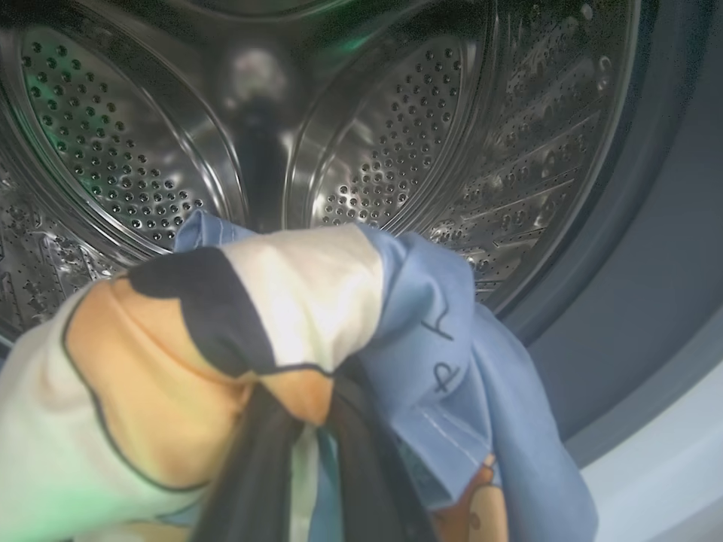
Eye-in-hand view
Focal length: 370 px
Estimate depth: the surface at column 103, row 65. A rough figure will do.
34 cm.
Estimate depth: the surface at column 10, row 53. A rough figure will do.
30 cm.
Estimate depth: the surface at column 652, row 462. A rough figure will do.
18 cm.
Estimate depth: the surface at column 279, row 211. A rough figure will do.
43 cm.
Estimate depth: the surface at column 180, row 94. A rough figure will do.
37 cm.
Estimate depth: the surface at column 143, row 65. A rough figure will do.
35 cm.
